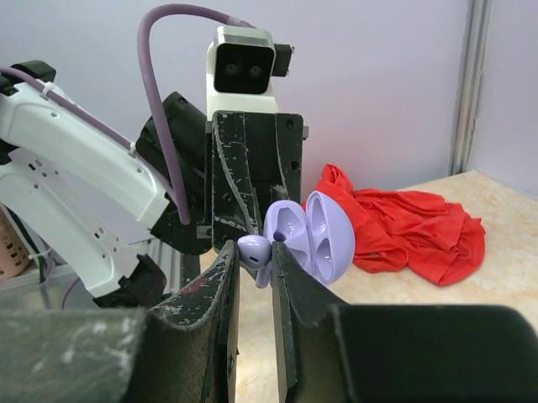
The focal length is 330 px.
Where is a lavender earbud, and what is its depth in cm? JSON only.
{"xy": [255, 247], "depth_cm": 13.9}
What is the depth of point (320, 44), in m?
0.655
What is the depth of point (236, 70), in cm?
23.3
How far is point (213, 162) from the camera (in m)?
0.232
